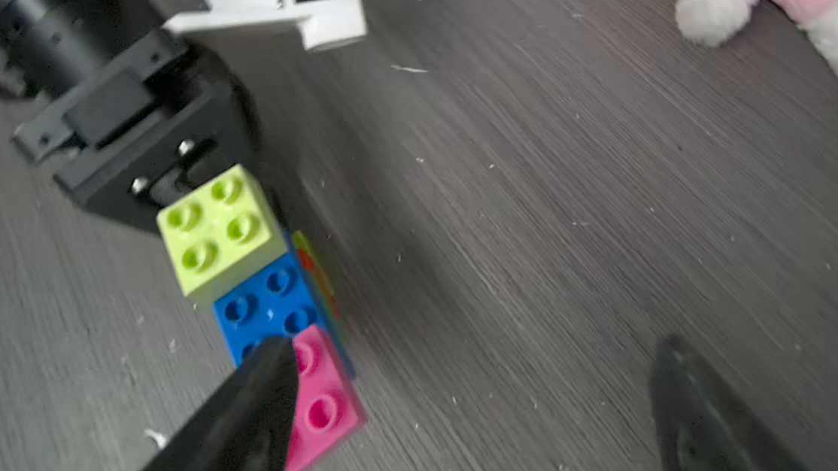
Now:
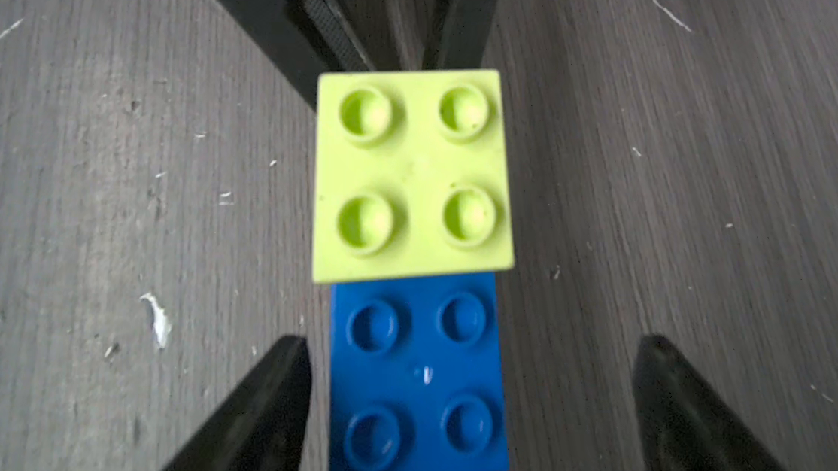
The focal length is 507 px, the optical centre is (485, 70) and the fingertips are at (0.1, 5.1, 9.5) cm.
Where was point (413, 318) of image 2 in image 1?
[256, 295]
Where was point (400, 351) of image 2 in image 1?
[255, 312]
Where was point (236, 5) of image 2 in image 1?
[113, 214]
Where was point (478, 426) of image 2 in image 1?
[305, 319]
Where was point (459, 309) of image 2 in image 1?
[277, 278]
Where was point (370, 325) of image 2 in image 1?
[236, 309]
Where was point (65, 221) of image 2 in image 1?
[73, 425]
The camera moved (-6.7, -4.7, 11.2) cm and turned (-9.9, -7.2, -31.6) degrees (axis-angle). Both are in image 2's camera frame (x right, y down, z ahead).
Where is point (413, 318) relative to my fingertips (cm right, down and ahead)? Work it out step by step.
Same point in image 1: (256, 295)
Lens distortion: small
With the camera's turn undone = (256, 295) rotated by (9.9, 7.2, 31.6) degrees = (280, 71)
Parallax in y = 71 − 318 = -247 px
Pixels from centre = 71 − 70 = 1 px
Depth = (focal length × move down − pixels from centre × move ahead) / parallax = (507 × (-4.7) − 1 × 11.2) / (-247) = (-2382.9 − 11.2) / (-247) = -2394.1 / (-247) = 9.7 cm
Right of the camera ≈ -1.4 cm
Down from the camera ≈ 4.4 cm
Offset = (right, down, depth) − fingertips = (-1.4, 4.4, 9.7) − (0.1, 5.1, 9.5) = (-1.5, -0.7, 0.2) cm
Is that point where the fingertips would close? yes
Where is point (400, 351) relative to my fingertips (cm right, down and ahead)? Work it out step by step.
Same point in image 1: (255, 312)
Lens distortion: small
With the camera's turn undone = (255, 312) rotated by (9.9, 7.2, 31.6) degrees = (273, 84)
Parallax in y = 84 − 351 = -267 px
Pixels from centre = 84 − 70 = 14 px
Depth = (focal length × move down − pixels from centre × move ahead) / parallax = (507 × (-4.7) − 14 × 11.2) / (-267) = (-2382.9 − 156.8) / (-267) = -2539.7 / (-267) = 9.5 cm
Right of the camera ≈ -1.6 cm
Down from the camera ≈ 4.9 cm
Offset = (right, down, depth) − fingertips = (-1.6, 4.9, 9.5) − (0.1, 5.1, 9.5) = (-1.7, -0.2, 0.0) cm
Is that point where the fingertips would close? yes
